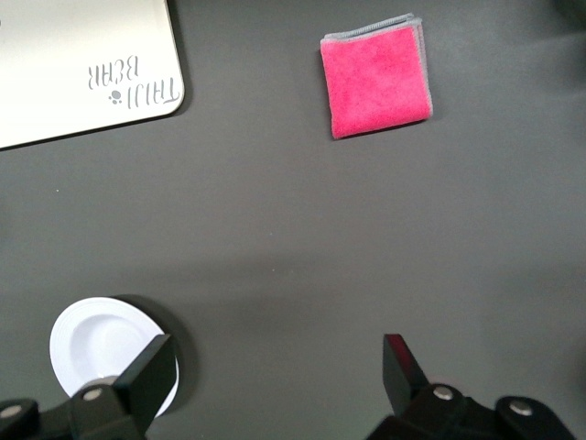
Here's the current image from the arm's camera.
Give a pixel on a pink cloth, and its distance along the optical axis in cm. (376, 74), 42.2 centimeters
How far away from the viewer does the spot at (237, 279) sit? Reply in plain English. The camera depth at the spot at (237, 279) is 52.2 centimeters.
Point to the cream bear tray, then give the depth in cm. (72, 65), 49.4 centimeters
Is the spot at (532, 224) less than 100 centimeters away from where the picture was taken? yes
